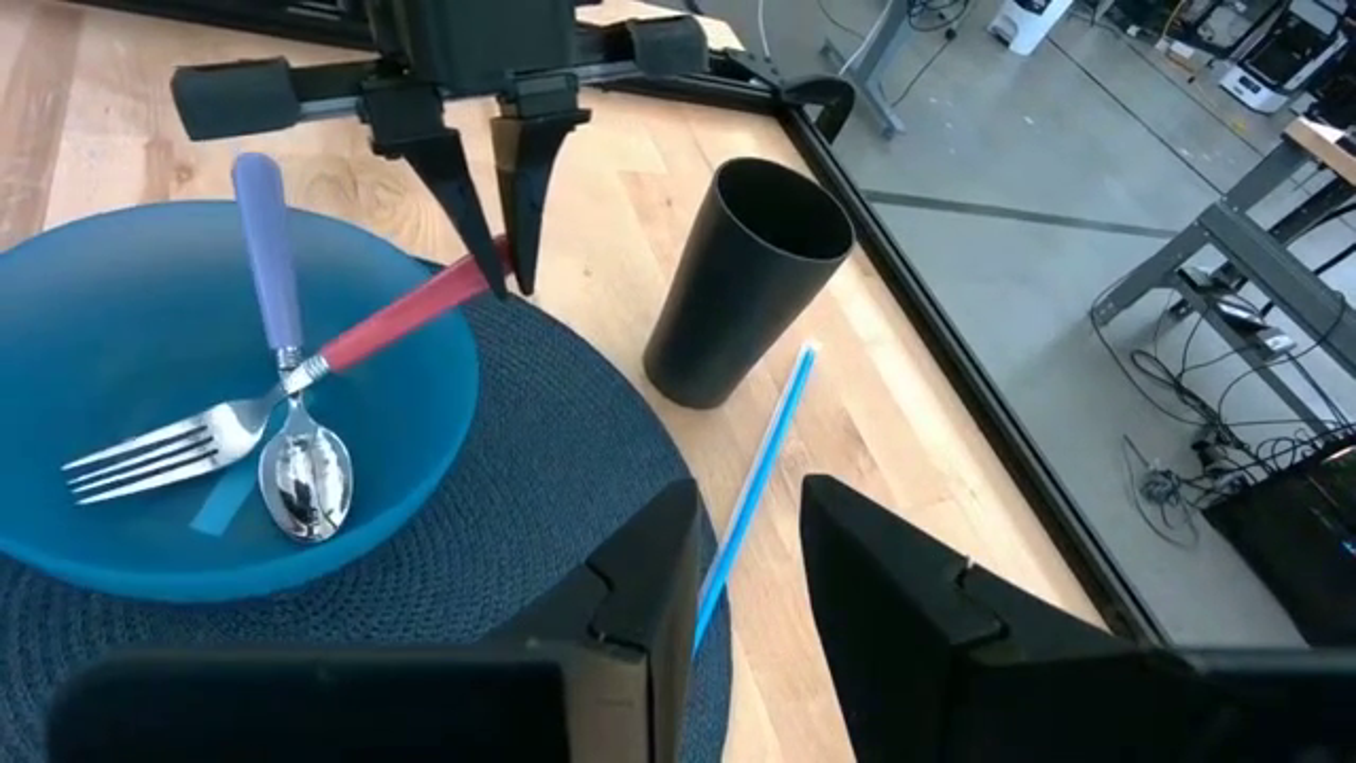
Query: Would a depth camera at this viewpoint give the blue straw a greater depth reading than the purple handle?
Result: yes
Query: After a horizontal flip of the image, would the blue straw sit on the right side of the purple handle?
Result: no
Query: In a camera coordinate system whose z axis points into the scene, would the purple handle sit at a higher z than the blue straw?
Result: no
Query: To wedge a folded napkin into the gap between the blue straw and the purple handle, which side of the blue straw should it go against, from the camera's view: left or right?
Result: left
